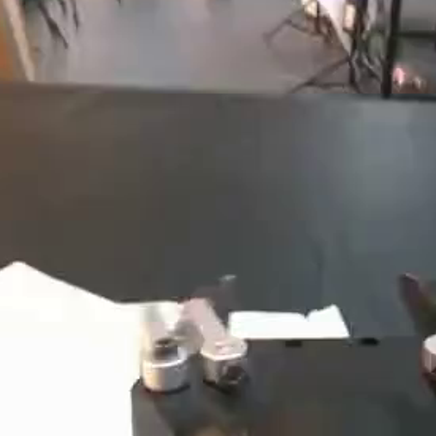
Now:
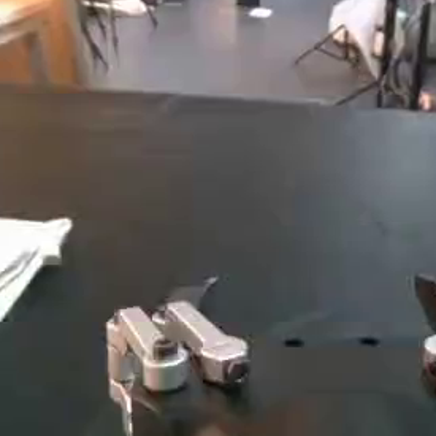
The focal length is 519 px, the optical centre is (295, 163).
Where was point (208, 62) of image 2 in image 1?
[175, 39]
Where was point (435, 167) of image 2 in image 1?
[392, 172]
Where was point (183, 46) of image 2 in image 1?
[148, 22]
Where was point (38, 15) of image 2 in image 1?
out of view
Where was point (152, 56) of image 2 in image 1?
[116, 33]
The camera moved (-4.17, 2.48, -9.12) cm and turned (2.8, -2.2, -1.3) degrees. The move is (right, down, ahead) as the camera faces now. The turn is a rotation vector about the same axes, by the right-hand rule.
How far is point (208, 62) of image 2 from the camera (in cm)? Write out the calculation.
Same point in image 1: (175, 39)
Lens distortion: small
Without the rotation = (175, 39) rotated by (-2.8, 2.2, 1.3) degrees = (199, 64)
Disparity in x = 199 - 208 = -9 px, too small to triangulate
Estimated depth ≈ 355.7 cm
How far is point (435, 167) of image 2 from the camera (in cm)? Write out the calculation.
Same point in image 1: (392, 172)
Lens distortion: small
Without the rotation = (392, 172) rotated by (-2.8, 2.2, 1.3) degrees = (412, 200)
Disparity in y = 200 - 167 = 33 px
Pixels from centre = 200 - 163 = 37 px
Depth = (focal length * move down - pixels from centre * move ahead) / disparity = (519 * 2.48 - 37 * (-9.12)) / 33 = (1287.12 - (-337.44)) / 33 = 1624.56 / 33 = 49.2 cm
